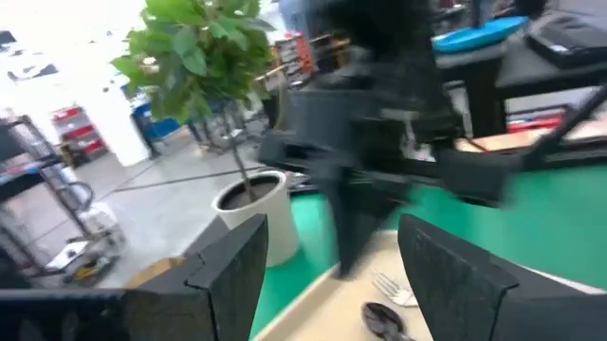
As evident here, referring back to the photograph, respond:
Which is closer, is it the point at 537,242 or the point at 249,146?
the point at 537,242

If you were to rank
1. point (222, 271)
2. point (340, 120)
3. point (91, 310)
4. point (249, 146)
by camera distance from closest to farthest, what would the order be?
1. point (91, 310)
2. point (222, 271)
3. point (340, 120)
4. point (249, 146)

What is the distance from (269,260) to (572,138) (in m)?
0.59

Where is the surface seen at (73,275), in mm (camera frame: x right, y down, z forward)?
(-2051, 900, 2677)

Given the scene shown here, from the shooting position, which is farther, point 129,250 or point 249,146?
point 249,146

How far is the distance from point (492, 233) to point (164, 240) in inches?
111.14

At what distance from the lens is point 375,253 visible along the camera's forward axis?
1.633 feet

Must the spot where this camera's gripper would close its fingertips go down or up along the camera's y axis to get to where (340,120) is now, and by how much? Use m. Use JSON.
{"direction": "up", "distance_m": 0.048}

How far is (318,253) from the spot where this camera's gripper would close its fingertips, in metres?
0.46

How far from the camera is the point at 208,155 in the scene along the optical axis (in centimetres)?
475.6

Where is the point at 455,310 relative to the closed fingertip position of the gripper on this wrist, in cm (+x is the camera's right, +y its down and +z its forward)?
(2.6, 1.4, -3.7)

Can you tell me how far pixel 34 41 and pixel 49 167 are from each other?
316.1 centimetres

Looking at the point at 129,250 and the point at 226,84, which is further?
the point at 129,250

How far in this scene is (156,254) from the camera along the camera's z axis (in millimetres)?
2578

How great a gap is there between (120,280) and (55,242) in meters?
1.50

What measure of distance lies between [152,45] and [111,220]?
11.527 feet

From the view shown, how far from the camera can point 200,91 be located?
39.0 centimetres

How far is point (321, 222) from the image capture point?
639mm

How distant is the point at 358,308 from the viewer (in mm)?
417

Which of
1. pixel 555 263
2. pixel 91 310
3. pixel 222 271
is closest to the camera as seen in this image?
pixel 91 310

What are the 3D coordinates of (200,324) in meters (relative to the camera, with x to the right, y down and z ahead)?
(-0.019, 0.027, 0.054)

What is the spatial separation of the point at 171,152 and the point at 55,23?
99.39 inches

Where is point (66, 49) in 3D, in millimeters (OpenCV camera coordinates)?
(-3742, -1933, 4748)

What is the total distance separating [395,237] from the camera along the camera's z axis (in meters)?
0.49

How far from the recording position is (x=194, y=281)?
6.0 cm

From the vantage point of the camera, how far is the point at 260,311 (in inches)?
18.88

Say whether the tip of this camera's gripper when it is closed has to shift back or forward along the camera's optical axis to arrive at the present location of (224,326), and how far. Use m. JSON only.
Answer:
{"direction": "back", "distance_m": 0.044}
